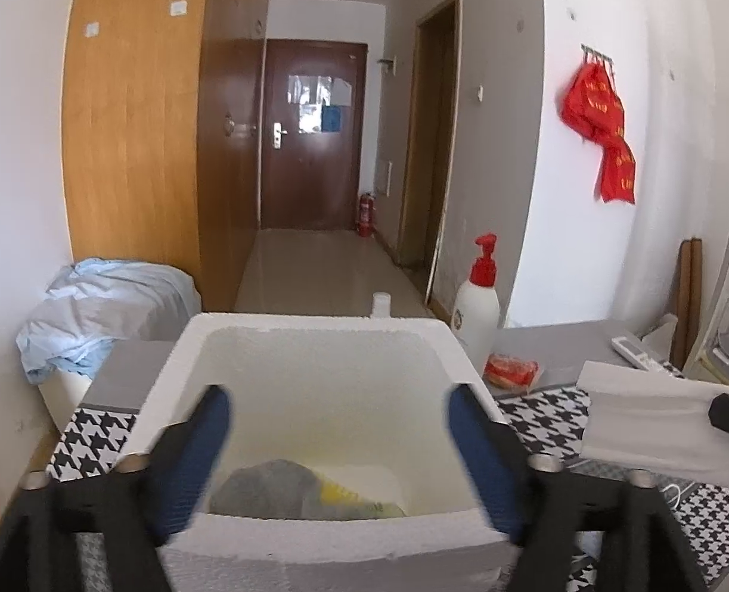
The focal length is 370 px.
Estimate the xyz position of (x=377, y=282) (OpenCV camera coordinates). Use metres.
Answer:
(0.097, -0.098, 2.707)

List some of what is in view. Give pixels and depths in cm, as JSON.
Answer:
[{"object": "grey cloth", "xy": [267, 485], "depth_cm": 22.2}, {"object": "foam box", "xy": [240, 345], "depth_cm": 23.3}]

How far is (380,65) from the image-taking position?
3.26 meters

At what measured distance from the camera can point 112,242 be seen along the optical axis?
118.5 cm

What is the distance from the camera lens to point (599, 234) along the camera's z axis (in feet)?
4.79

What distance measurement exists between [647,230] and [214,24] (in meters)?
2.27

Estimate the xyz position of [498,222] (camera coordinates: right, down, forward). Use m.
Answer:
(0.618, -0.333, 1.582)

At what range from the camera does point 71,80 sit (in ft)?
2.84

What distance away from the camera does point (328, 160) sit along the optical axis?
3603mm

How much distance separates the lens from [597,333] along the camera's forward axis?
1.994 ft

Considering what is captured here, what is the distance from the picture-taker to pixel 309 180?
364.9cm

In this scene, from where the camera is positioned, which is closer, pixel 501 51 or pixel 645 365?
pixel 645 365

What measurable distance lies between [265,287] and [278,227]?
154.0 cm

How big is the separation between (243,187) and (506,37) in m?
1.96

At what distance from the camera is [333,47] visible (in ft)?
10.17

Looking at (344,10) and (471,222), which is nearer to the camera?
(471,222)

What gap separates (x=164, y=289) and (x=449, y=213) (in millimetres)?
1598

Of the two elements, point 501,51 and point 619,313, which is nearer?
point 501,51
